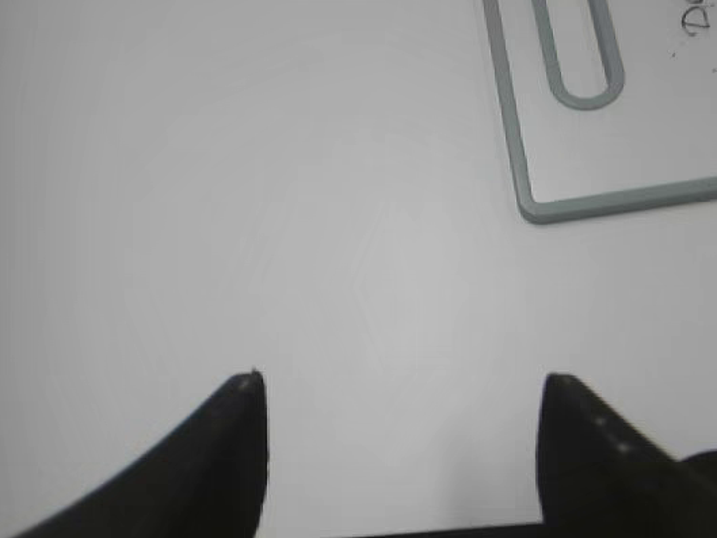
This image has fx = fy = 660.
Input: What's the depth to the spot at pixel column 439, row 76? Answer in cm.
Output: Close to 38.6cm.
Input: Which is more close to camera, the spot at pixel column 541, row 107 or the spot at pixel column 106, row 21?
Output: Closer: the spot at pixel column 541, row 107
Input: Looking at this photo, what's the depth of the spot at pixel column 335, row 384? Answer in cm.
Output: Around 34.9cm.
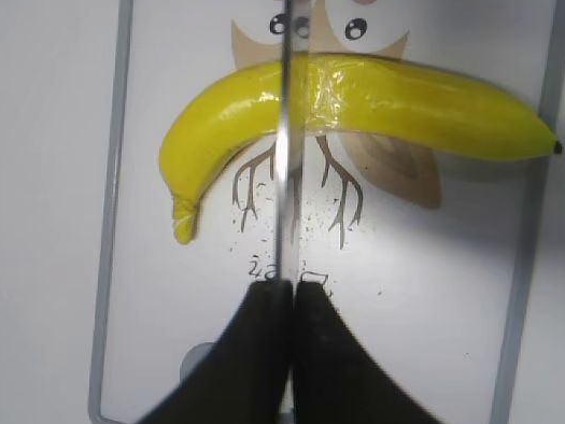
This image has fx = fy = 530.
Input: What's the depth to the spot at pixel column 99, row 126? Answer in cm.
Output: Close to 30.1cm.
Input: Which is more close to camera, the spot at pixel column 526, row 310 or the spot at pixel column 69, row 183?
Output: Closer: the spot at pixel column 526, row 310
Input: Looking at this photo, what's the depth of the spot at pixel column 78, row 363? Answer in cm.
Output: Around 33.0cm.
